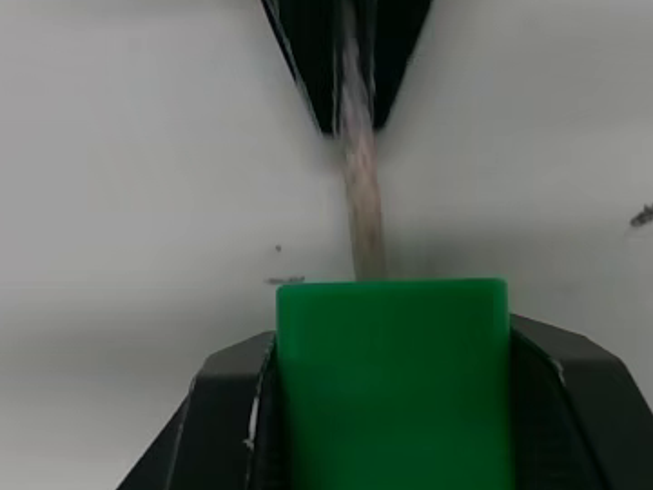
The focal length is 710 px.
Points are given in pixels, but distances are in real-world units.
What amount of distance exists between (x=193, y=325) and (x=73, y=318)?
0.063 feet

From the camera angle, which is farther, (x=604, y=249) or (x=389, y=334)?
(x=604, y=249)

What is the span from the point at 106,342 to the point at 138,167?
0.094ft

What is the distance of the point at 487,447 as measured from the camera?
82 mm

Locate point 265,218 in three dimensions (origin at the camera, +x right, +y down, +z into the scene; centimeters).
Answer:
(-1.0, -0.4, 11.5)

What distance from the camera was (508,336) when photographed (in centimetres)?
8.5

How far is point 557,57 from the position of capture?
12.2 centimetres

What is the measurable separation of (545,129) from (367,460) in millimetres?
67

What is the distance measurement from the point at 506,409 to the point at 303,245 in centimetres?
4.4

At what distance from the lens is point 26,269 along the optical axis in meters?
0.114

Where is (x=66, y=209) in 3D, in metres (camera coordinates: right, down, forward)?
(-0.042, -0.006, 0.115)

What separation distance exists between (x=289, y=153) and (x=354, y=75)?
0.017 m

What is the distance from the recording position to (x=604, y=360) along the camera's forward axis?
7.5cm

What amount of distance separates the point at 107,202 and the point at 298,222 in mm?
31

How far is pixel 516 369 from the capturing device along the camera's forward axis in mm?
83

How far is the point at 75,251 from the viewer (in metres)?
0.114

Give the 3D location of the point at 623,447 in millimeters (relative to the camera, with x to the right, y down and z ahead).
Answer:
(27, 18, 63)

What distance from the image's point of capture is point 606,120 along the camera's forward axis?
122mm

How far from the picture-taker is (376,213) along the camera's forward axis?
0.114 meters

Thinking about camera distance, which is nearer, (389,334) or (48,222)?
(389,334)

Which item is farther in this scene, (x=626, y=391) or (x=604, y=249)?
(x=604, y=249)
